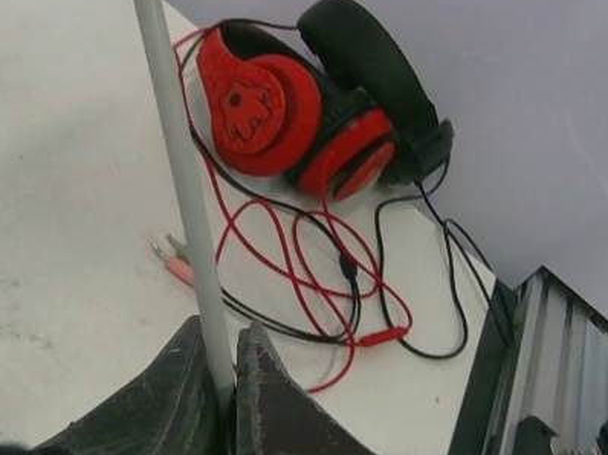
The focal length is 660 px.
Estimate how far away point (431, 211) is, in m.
0.61
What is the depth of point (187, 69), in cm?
52.8
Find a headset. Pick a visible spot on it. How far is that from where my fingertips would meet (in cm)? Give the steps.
Where the fingertips would meet: pixel (228, 332), depth ≈ 14.9 cm
Headset: pixel (333, 125), depth ≈ 46.2 cm
Ahead = object depth − fingertip depth = 46.2 − 14.9 = 31.3 cm
Right of the fingertips ≈ 6.3 cm
Down from the fingertips ≈ -10.8 cm
Total distance = √(ahead² + right² + down²) = √(31.3² + 6.3² + (-10.8)²) = 33.7 cm
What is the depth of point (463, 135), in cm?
61.6
